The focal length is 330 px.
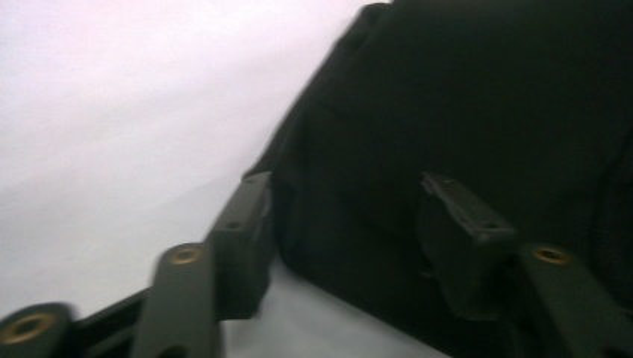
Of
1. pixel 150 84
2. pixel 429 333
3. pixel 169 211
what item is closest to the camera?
pixel 429 333

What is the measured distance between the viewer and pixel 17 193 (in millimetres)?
105

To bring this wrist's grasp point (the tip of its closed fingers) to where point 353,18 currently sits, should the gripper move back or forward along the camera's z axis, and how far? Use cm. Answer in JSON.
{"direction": "forward", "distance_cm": 4.2}

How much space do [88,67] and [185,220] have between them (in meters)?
0.079

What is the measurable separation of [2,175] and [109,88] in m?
0.046

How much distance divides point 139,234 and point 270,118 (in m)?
0.060

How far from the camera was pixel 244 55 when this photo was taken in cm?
14.0

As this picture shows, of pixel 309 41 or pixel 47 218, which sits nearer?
pixel 47 218

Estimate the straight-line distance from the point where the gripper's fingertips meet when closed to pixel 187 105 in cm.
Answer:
7.1

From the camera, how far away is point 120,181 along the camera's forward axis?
11.0 cm

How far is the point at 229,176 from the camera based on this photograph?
11.5 cm

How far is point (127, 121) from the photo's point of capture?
121 millimetres

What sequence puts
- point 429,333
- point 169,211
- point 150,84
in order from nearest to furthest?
point 429,333, point 169,211, point 150,84

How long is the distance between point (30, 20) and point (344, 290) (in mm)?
169

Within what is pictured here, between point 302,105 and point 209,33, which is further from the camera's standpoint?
point 209,33

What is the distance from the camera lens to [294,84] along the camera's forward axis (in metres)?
0.130

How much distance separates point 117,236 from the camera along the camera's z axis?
0.103m

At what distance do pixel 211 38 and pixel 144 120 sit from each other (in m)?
0.049

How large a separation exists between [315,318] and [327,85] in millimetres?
85

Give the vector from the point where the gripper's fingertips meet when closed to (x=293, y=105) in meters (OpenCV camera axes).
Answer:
(-0.018, -0.035, 0.008)

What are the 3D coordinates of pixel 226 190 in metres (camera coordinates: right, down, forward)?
(-0.032, 0.004, 0.113)

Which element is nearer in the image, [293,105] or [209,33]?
[293,105]

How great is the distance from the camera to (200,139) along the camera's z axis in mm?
120

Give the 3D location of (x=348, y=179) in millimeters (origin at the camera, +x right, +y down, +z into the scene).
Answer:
(10, 0, 106)

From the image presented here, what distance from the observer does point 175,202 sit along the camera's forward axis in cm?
10.9

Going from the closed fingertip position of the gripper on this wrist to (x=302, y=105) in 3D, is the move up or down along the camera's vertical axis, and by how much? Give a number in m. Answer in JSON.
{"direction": "up", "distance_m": 0.035}

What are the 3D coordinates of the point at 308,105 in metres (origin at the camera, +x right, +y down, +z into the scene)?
(-0.003, -0.027, 0.120)
